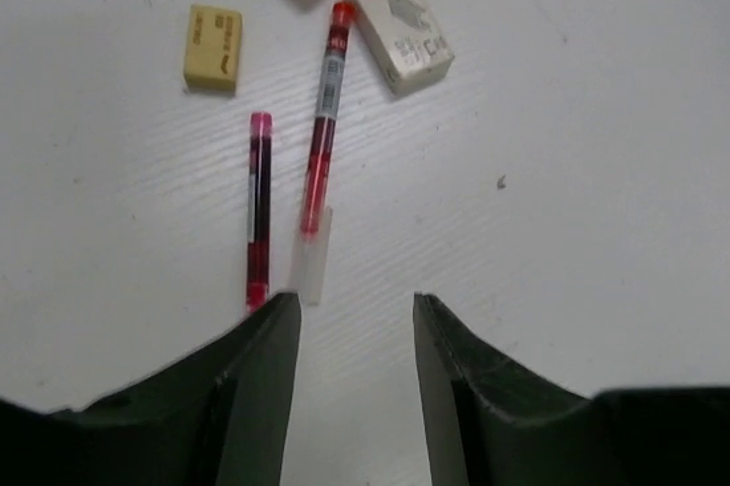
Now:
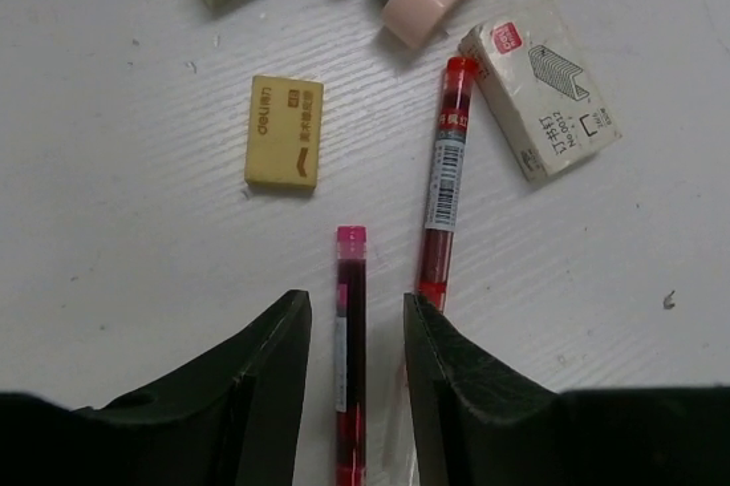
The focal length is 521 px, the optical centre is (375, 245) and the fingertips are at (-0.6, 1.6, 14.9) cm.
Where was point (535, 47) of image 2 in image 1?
out of view
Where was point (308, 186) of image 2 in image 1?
[230, 83]
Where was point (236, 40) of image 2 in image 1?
out of view
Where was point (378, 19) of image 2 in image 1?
out of view
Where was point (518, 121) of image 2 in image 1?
[380, 44]
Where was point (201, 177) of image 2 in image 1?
[152, 78]
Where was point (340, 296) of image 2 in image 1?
[251, 161]
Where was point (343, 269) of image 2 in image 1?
[254, 142]
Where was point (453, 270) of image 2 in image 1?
[335, 148]
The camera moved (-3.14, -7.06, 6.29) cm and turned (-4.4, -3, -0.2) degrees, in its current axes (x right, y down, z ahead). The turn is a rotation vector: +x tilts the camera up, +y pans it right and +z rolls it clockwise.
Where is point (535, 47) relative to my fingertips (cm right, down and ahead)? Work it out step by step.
Match in image 1: out of view, so can't triangulate
Depth: about 16.7 cm
Right of the camera = (x - centre x) * depth / focal length = (535 - 375) * 16.7 / 521 = 5.1 cm
Down from the camera = (y - centre y) * depth / focal length = (47 - 245) * 16.7 / 521 = -6.3 cm
From the fingertips = (right, down, depth) - fingertips = (5.1, -6.3, 16.7) - (-0.6, 1.6, 14.9) = (5.7, -7.9, 1.8) cm
Is that point where the fingertips would close? no
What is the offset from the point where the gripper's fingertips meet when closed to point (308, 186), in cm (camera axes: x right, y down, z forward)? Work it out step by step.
Match in image 1: (230, 83)
Lens distortion: small
Without the rotation = (230, 83) rotated by (4.4, 3, 0.2) degrees = (256, 40)
Shift in y = 40 - 186 = -146 px
Pixels from centre = 40 - 245 = -205 px
Depth = (focal length * move down - pixels from centre * move ahead) / shift = (521 * (-7.06) - (-205) * 6.29) / (-146) = (-3678.26 - (-1289.45)) / (-146) = -2388.81 / (-146) = 16.4 cm
Right of the camera = (x - centre x) * depth / focal length = (308 - 375) * 16.4 / 521 = -2.1 cm
Down from the camera = (y - centre y) * depth / focal length = (186 - 245) * 16.4 / 521 = -1.9 cm
From the fingertips = (right, down, depth) - fingertips = (-2.1, -1.9, 16.4) - (-0.6, 1.6, 14.9) = (-1.5, -3.5, 1.5) cm
Is that point where the fingertips would close? no
